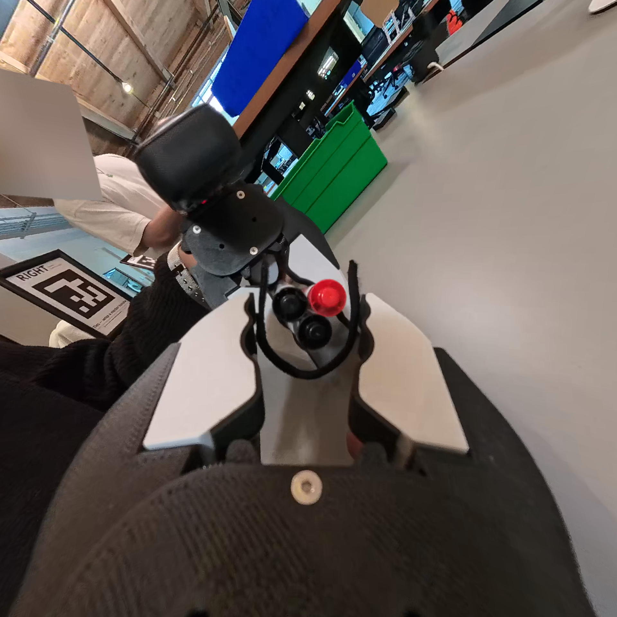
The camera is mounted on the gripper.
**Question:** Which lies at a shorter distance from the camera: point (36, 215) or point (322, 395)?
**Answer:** point (322, 395)

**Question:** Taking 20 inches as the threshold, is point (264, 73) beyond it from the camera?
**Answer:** Yes.

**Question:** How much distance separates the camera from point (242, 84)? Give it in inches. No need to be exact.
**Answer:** 26

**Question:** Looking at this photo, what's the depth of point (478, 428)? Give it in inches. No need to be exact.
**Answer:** 3

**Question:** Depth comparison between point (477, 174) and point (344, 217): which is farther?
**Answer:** point (344, 217)

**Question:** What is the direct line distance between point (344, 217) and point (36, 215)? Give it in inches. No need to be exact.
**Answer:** 199

